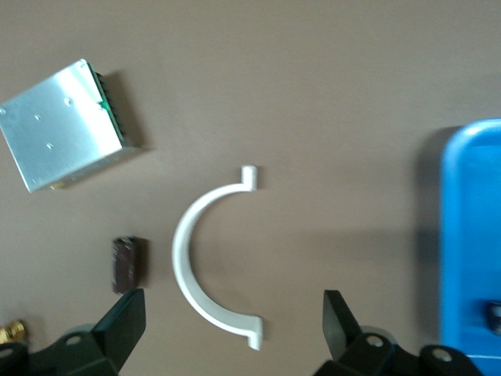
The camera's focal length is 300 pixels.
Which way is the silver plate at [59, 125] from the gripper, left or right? left
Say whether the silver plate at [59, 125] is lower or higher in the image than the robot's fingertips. higher
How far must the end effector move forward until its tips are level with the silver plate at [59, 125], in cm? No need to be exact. about 17 cm
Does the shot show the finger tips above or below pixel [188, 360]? above
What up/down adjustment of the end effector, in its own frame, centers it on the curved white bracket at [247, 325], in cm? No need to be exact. down 10 cm
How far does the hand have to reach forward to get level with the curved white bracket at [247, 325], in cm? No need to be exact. about 16 cm
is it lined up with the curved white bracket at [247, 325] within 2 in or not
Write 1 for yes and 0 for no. 0
